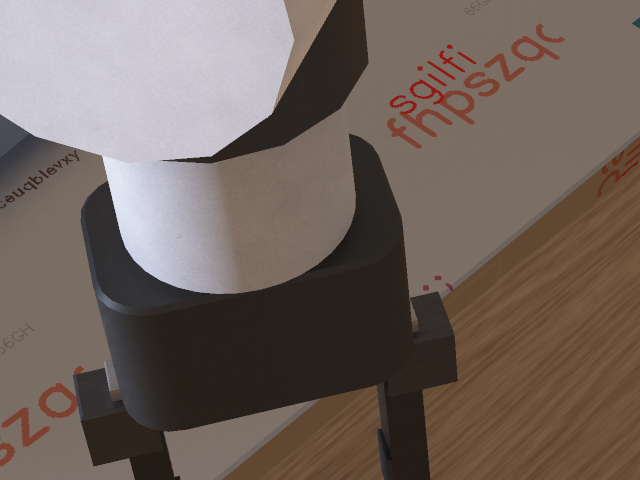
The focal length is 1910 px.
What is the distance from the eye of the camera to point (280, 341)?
1.760 ft

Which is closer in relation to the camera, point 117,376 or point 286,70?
point 286,70

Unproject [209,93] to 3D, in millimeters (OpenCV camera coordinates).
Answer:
(-24, -32, 424)

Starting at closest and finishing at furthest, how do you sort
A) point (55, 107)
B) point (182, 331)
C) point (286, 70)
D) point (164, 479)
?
point (286, 70) < point (55, 107) < point (182, 331) < point (164, 479)

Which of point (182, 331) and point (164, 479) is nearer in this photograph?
point (182, 331)

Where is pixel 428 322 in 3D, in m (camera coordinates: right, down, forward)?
(0.033, 0.025, 0.584)

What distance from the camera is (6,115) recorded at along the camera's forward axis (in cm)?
45.6

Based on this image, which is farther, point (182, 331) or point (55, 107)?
point (182, 331)

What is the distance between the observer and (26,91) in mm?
447

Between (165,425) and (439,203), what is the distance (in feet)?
1.746

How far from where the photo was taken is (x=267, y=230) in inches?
19.75

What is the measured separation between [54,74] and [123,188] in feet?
0.233

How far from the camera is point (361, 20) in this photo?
1.578ft

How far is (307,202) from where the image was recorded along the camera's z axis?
50.3 centimetres

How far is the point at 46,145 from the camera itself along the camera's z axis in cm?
109.2

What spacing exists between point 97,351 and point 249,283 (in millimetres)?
492

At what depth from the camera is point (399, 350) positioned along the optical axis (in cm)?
55.5

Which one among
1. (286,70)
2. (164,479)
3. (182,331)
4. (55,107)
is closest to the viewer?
(286,70)

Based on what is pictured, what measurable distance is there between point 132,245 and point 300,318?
51 mm

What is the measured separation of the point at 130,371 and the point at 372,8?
0.665 m

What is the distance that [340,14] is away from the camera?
46.7 centimetres

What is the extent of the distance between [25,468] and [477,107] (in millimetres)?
350

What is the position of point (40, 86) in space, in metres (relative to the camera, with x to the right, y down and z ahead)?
(-0.065, -0.036, 0.444)
